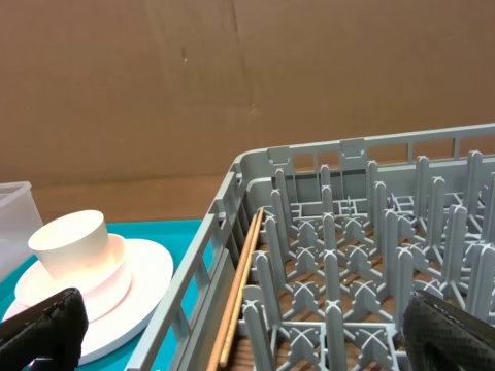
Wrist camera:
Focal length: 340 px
how much further forward from fingertips to the grey dish rack at (474, 206)
Round it.

27cm.

If the end effector travels 50cm straight along where it's pointed, does it stop short of the thin wooden stick at (254, 238)?

No.

Compared with the jaws, is the grey dish rack at (474, 206) on the left or the right?

Right.

